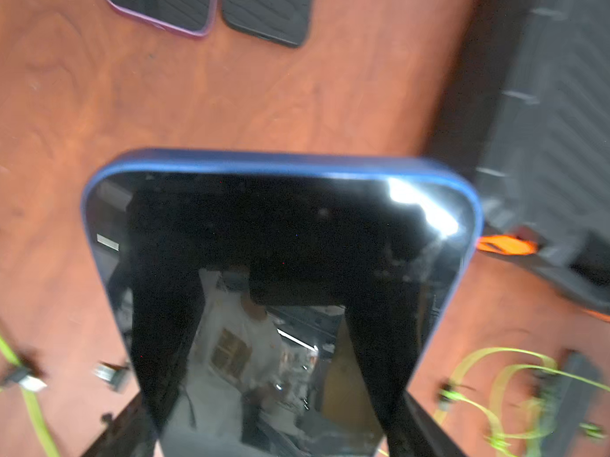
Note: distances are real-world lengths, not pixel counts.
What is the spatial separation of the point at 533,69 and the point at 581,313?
1.114ft

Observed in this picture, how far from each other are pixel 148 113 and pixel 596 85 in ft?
1.202

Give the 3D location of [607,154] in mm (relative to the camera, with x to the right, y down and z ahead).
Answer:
(262, -61, 290)

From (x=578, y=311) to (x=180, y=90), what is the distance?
1.742 ft

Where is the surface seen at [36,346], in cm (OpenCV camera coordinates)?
(-18.3, 7.6, 18.3)

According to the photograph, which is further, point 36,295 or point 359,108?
point 359,108

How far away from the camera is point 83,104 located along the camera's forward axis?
7.31 inches

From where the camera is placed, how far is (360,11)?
0.268 m

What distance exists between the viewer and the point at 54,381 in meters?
0.189

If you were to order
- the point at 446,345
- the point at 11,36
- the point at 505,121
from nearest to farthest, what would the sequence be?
the point at 11,36, the point at 505,121, the point at 446,345

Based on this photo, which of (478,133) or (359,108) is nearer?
(478,133)

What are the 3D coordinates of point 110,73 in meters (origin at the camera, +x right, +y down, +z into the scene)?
(-0.136, -0.101, 0.191)

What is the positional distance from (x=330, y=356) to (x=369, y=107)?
0.248 m

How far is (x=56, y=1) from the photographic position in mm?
177

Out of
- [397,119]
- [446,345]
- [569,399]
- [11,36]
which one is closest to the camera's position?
[11,36]

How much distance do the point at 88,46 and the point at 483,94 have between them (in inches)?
11.93

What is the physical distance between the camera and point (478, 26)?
11.94 inches

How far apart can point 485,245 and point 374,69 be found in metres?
0.180

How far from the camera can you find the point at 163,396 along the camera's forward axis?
0.077 metres

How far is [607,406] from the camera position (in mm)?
468

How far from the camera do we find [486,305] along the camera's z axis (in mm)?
356

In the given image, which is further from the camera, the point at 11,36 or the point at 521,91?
the point at 521,91

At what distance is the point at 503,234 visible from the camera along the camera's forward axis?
0.254 m
